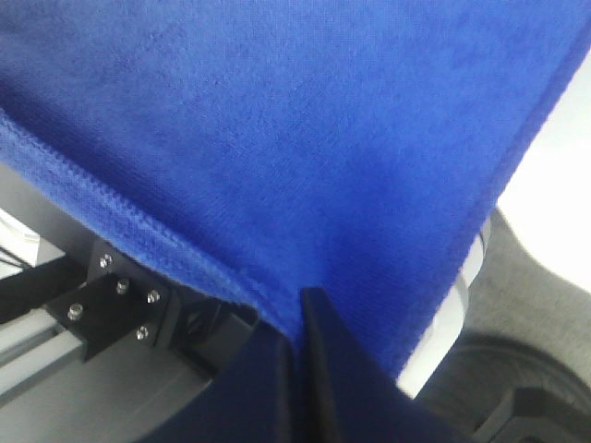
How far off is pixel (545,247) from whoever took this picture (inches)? It's roughly 9.6 in from the lens.
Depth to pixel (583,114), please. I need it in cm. Roughly 21.2 cm.
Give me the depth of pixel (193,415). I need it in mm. Its depth is about 67 mm.
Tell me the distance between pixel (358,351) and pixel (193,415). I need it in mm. Straight line: 34 mm.
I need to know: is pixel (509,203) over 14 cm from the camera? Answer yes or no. yes
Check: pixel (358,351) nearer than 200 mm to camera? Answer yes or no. yes
